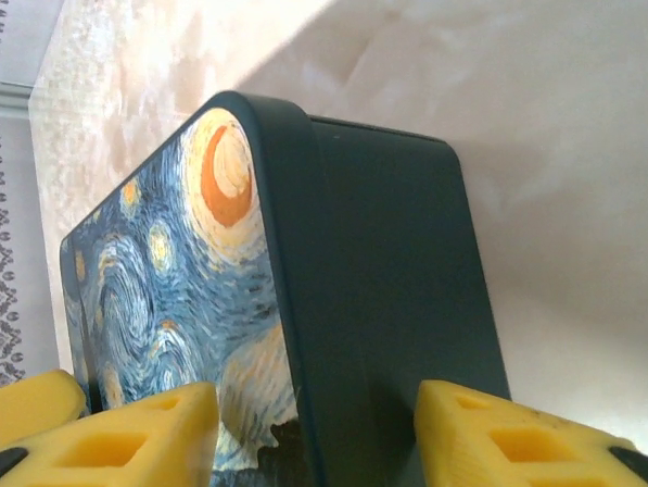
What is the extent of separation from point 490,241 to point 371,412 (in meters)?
0.067

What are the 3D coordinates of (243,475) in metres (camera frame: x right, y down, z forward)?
(-0.017, 0.049, 0.090)

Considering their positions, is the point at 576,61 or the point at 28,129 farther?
the point at 28,129

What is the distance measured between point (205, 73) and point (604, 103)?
198 millimetres

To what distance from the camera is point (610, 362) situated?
0.105 meters

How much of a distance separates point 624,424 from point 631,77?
82mm

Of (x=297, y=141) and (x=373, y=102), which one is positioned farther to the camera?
(x=373, y=102)

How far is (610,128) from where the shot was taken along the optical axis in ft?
0.333

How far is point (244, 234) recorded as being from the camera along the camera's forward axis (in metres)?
0.082

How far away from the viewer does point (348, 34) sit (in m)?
0.158

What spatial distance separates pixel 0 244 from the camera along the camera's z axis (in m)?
0.616

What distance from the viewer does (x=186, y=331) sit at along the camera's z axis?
0.104 metres

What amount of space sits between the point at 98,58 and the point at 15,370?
0.482m

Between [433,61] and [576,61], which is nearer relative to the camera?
[576,61]

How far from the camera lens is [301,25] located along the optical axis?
0.177 metres

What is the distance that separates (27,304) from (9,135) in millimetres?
265

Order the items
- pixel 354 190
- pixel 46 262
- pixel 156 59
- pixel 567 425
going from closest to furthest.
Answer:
pixel 567 425 → pixel 354 190 → pixel 156 59 → pixel 46 262

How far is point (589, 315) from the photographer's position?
10.8 cm

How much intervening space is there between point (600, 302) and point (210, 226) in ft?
0.314

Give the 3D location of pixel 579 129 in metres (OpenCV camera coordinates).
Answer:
(0.063, -0.028, 0.106)

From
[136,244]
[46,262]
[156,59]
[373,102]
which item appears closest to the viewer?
[136,244]

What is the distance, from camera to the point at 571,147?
0.108m

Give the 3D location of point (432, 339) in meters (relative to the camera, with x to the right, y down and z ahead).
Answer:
(0.026, 0.023, 0.102)
